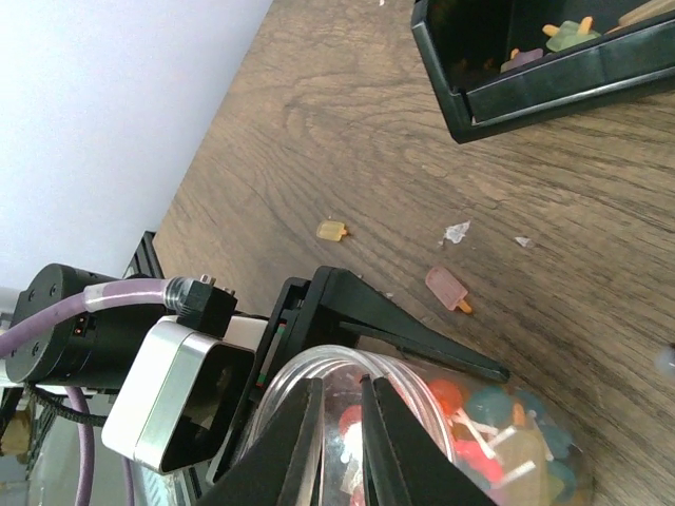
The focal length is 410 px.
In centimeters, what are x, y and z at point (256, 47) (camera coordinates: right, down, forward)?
(-11.2, -29.2, 58.3)

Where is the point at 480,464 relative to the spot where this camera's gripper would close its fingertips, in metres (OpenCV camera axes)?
(0.046, 0.034, 0.038)

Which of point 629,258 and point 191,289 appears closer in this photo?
point 191,289

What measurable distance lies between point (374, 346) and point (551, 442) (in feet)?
0.402

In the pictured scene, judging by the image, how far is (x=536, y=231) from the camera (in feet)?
0.690

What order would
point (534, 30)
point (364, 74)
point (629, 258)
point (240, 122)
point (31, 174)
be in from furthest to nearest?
point (31, 174) → point (240, 122) → point (364, 74) → point (534, 30) → point (629, 258)

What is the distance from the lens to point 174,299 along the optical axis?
0.483 feet

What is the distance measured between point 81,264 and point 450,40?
690 mm

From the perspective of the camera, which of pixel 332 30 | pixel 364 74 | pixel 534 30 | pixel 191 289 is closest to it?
pixel 191 289

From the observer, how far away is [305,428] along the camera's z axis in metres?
0.071

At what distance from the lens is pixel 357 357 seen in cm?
11.6

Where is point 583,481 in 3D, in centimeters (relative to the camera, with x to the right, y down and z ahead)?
(9.5, 8.7, 15.5)

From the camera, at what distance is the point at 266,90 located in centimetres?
51.3

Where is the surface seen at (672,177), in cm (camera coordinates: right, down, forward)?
(14.4, -3.2, 17.4)

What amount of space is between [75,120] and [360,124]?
47.1cm

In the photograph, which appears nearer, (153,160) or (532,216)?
(532,216)

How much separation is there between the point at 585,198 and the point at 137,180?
65.2cm

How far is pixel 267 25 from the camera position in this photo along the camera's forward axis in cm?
57.9

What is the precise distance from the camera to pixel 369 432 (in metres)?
0.074

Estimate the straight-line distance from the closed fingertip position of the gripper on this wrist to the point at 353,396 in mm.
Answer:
27

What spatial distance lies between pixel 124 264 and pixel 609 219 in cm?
73.0

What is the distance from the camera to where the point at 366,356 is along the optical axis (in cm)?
11.6

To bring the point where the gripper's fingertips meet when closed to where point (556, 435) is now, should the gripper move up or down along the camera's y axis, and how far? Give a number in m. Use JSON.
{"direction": "down", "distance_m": 0.034}

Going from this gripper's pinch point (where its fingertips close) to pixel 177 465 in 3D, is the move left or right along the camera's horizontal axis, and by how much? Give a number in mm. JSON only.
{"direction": "left", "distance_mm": 52}

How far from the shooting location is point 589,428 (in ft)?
0.554

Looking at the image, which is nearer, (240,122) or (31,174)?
(240,122)

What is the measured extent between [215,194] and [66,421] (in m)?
0.518
